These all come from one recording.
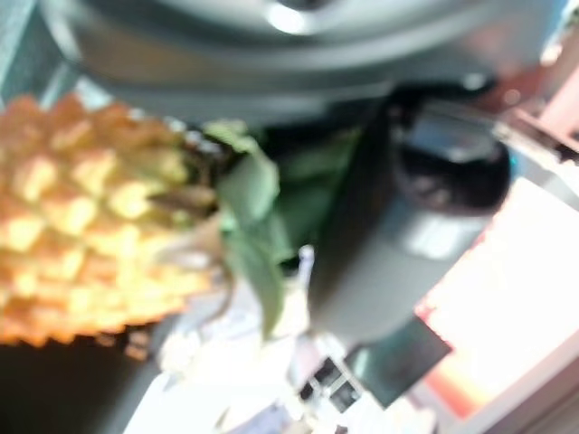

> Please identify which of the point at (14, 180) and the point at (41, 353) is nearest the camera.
The point at (14, 180).
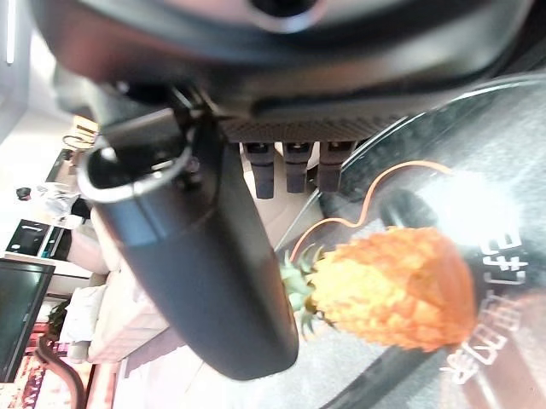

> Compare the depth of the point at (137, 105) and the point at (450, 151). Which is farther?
The point at (450, 151).
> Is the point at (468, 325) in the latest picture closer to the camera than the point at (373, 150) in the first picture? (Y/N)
N.
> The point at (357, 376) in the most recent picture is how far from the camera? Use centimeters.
26.9 cm.
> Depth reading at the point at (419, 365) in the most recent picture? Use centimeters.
22.2 cm.
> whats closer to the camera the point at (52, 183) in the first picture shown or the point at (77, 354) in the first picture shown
The point at (52, 183) in the first picture shown.
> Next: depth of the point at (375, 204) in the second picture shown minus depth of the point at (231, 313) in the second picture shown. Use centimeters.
24.0 cm.
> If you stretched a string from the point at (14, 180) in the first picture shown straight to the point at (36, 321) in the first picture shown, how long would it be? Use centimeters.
5.2 cm.
